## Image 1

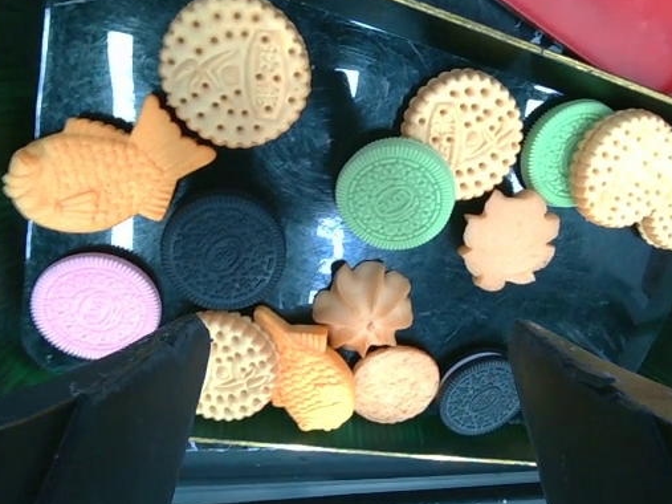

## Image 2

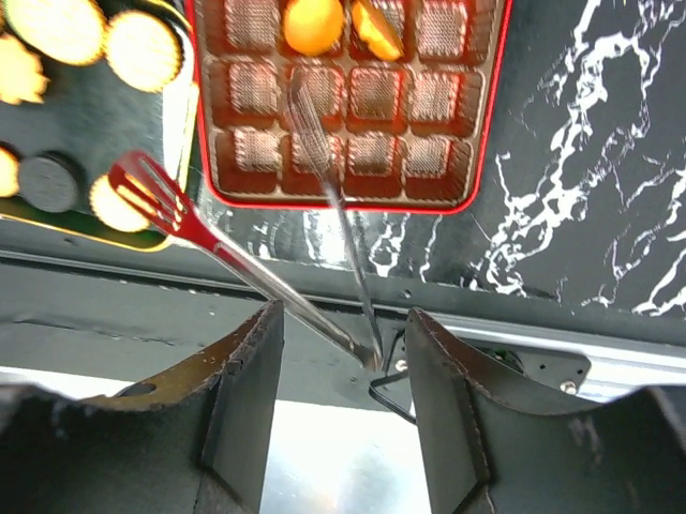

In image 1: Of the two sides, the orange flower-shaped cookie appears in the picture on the right.
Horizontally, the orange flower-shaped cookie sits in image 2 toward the left.
